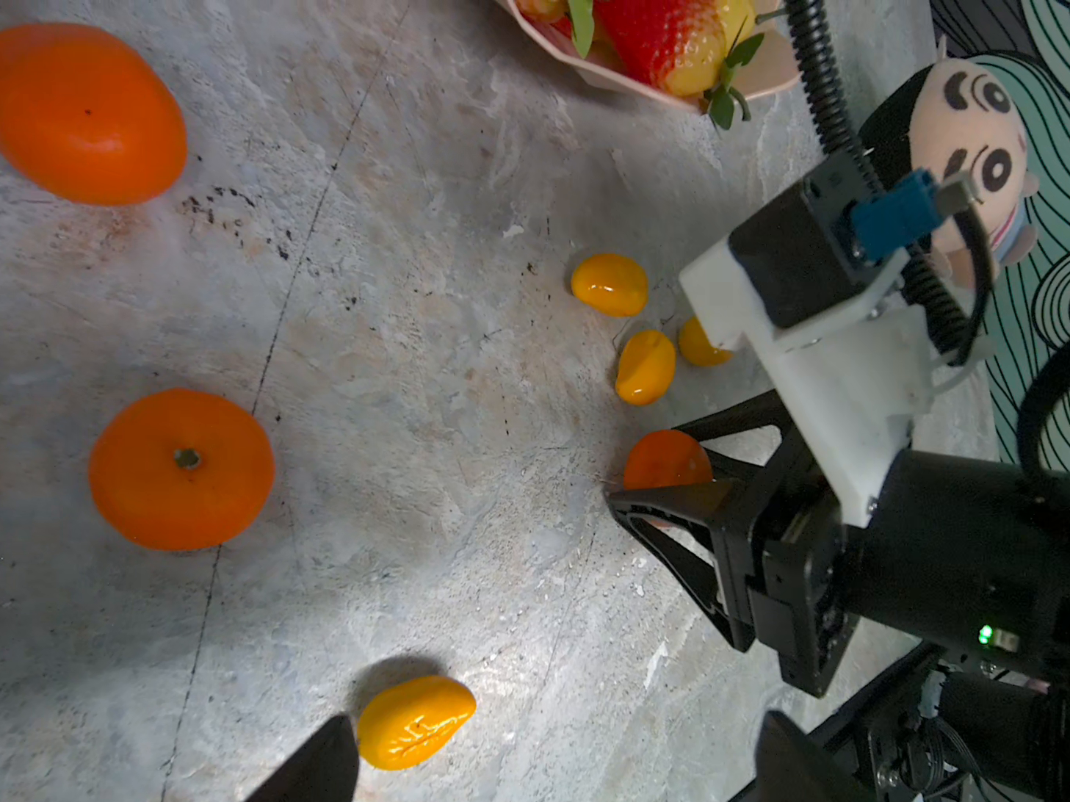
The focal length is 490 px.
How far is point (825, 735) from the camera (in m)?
0.31
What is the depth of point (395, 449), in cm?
18.6
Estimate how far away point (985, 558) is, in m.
0.14
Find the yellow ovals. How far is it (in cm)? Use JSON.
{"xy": [643, 366], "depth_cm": 23.0}
